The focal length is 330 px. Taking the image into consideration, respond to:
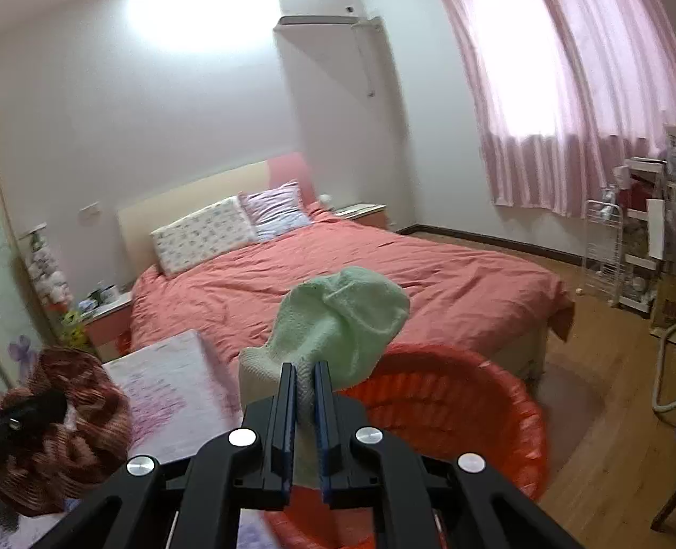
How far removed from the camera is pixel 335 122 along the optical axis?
2.661 meters

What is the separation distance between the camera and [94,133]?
172.0cm

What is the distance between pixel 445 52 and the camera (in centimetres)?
217.0

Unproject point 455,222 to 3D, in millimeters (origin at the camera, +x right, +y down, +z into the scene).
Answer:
(1079, -484, 2879)

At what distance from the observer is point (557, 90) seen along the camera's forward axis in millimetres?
1518

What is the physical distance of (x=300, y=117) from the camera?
2496 millimetres

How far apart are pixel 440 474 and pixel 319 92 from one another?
9.670 ft

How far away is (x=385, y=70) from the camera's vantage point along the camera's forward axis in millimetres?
2776

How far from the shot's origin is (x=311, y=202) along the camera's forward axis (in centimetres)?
254.2

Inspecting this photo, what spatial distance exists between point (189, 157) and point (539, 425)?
8.152ft

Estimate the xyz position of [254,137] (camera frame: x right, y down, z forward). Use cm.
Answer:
(-62.5, -106.9, 234.8)

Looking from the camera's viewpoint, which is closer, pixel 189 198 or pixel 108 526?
pixel 108 526

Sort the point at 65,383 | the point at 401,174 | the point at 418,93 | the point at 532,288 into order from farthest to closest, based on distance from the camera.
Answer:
the point at 401,174 > the point at 418,93 > the point at 532,288 > the point at 65,383

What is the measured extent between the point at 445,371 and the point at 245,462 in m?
0.345

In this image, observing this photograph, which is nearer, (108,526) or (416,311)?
(108,526)

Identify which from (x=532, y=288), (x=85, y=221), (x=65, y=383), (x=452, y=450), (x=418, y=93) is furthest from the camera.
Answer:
(x=418, y=93)

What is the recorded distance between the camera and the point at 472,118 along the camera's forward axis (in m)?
2.277

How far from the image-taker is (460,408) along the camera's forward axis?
366 mm

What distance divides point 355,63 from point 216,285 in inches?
95.08

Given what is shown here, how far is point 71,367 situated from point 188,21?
2.873 m

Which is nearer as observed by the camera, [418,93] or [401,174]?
[418,93]

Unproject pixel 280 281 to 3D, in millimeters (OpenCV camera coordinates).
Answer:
(-258, 33, 1464)

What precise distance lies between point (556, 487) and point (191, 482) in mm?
1109
